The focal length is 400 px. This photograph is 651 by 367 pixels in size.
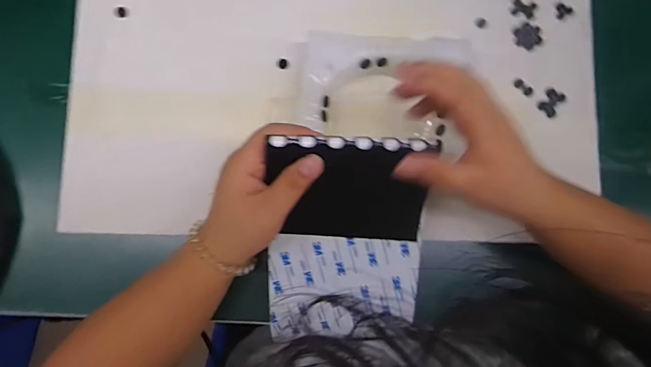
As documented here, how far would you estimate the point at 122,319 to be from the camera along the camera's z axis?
1.056 ft

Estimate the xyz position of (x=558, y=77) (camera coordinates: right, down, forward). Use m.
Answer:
(0.226, -0.103, 0.388)

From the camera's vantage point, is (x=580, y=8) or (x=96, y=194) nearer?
(x=96, y=194)

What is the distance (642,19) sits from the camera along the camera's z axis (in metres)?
0.540

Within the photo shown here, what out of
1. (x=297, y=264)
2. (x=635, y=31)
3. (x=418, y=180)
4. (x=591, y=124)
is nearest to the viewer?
(x=418, y=180)

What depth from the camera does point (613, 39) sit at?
0.581m

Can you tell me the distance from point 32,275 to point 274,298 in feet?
0.705

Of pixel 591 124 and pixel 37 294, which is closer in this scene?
pixel 37 294

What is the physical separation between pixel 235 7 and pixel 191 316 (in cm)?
28.6

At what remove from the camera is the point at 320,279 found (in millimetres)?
336

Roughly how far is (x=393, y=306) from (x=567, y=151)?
0.225m

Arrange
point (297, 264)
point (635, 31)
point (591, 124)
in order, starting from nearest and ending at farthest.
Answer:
point (297, 264)
point (591, 124)
point (635, 31)

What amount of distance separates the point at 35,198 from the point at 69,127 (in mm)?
75

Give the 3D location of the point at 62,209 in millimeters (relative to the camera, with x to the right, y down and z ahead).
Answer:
(-230, 22, 352)

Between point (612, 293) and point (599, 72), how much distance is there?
0.439m

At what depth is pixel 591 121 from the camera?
1.256 ft

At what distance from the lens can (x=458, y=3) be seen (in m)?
0.398

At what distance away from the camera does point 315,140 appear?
0.891ft

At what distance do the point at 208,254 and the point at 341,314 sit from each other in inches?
5.07

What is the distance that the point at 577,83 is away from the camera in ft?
1.274

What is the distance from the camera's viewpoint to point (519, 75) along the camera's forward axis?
0.392 m

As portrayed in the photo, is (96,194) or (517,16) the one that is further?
(517,16)

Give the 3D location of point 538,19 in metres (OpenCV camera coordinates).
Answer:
(0.212, -0.164, 0.400)
